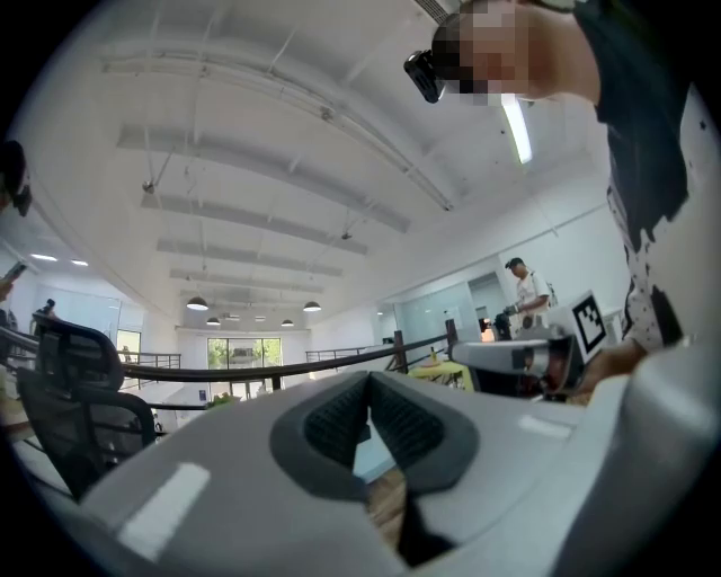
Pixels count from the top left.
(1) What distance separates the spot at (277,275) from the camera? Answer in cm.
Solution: 540.4
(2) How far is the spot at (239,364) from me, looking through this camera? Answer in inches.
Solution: 193.0
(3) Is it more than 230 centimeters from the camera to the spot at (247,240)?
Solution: yes
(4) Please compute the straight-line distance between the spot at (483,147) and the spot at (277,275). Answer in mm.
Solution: 6264
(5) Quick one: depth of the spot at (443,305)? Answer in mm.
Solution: 5110
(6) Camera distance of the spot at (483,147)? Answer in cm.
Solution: 191.8
